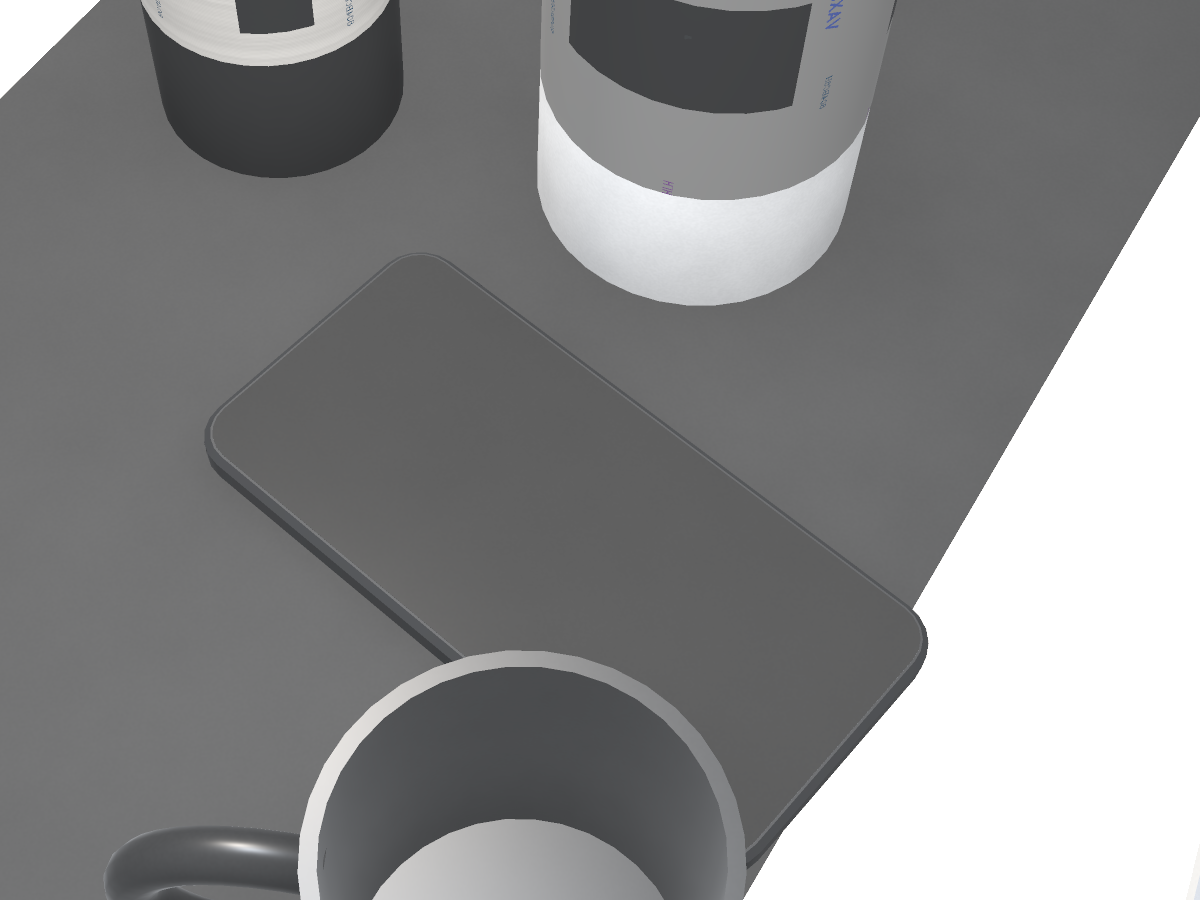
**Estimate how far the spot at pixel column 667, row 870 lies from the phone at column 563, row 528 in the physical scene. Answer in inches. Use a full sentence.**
Between the phone at column 563, row 528 and the spot at pixel column 667, row 870, the distance is 3 inches.

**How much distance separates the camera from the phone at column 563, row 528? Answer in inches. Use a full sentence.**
The phone at column 563, row 528 sits 17 inches from the camera.

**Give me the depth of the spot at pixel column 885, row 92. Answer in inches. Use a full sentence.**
The distance between the lens and the spot at pixel column 885, row 92 is 20 inches.

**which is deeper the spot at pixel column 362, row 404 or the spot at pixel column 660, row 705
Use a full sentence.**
Depth comparison of the spot at pixel column 362, row 404 and the spot at pixel column 660, row 705: the farther is the spot at pixel column 362, row 404.

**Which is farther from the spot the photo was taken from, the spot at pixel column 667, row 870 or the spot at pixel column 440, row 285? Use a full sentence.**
Of the spot at pixel column 667, row 870 and the spot at pixel column 440, row 285, the one with the larger depth is the spot at pixel column 440, row 285.

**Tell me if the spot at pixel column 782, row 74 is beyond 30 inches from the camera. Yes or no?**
No

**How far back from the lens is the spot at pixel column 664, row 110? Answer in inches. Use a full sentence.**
From where the picture was taken, the spot at pixel column 664, row 110 is about 16 inches away.

